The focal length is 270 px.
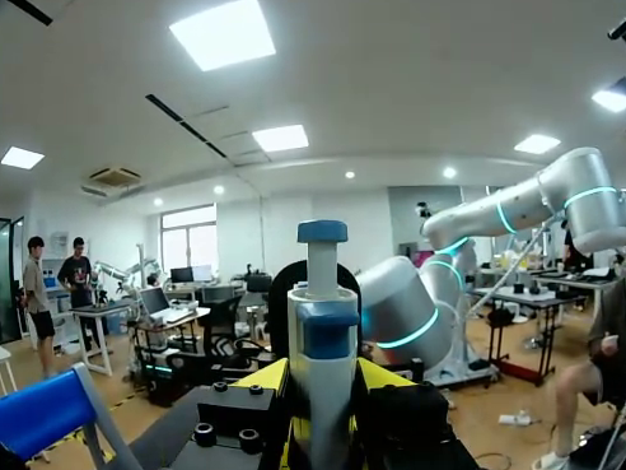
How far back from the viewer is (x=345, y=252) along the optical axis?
210.05 inches

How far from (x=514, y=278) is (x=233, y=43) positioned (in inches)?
190.13

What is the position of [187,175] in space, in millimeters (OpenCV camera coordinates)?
(-2035, -1008, 4006)

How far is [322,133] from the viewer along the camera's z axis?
3177 millimetres

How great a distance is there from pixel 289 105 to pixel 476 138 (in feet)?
8.39

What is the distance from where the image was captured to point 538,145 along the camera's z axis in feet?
9.27

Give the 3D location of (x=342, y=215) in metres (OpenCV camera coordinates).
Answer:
(0.601, -0.387, 5.427)

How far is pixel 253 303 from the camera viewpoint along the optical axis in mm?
2414

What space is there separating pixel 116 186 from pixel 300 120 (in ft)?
10.74

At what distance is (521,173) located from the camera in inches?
164.24

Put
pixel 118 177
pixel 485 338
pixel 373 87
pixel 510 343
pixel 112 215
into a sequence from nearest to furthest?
pixel 373 87 < pixel 510 343 < pixel 485 338 < pixel 118 177 < pixel 112 215

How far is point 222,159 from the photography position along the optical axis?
12.126ft

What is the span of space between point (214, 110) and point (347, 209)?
359.2cm

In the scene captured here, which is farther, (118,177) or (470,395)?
(118,177)

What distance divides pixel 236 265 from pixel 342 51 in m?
4.61

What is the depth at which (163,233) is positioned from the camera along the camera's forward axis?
18.572 ft

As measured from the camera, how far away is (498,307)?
3624 millimetres

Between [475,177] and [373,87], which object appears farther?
[475,177]

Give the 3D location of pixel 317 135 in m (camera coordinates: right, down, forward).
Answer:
(0.050, -1.253, 3.246)

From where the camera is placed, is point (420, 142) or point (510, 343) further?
point (420, 142)

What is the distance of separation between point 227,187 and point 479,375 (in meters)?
4.69

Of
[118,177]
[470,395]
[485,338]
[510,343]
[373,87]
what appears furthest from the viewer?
[118,177]

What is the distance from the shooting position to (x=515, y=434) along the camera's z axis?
0.93m
